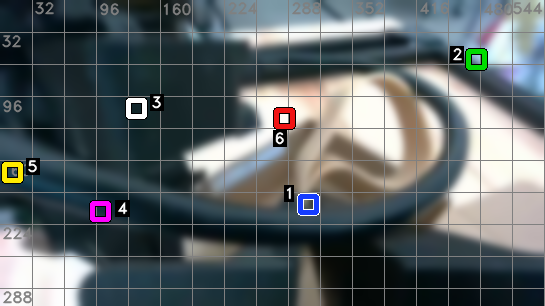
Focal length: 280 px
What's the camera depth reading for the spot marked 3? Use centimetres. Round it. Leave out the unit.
7
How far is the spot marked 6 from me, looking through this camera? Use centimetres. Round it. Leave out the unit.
30
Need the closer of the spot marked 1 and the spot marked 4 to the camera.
spot marked 4
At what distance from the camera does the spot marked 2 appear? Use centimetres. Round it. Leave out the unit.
117
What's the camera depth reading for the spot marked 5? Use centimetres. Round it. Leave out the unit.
5
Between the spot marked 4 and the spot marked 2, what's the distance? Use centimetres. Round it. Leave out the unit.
149
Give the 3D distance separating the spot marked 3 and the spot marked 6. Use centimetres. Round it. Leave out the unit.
23
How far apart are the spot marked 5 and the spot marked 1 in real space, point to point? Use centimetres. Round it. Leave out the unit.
7
